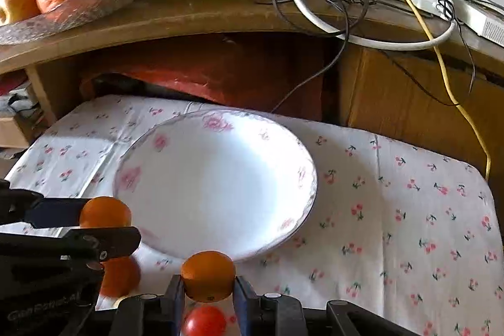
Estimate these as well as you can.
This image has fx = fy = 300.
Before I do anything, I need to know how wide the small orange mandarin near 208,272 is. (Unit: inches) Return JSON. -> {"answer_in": 1.0}
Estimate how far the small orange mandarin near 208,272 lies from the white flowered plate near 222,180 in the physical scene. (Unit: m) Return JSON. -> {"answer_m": 0.166}
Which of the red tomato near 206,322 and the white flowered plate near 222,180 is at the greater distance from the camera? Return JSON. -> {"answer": "white flowered plate"}
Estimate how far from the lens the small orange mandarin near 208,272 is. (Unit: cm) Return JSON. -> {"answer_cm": 14.0}
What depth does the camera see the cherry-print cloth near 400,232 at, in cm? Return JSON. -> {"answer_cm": 24.1}
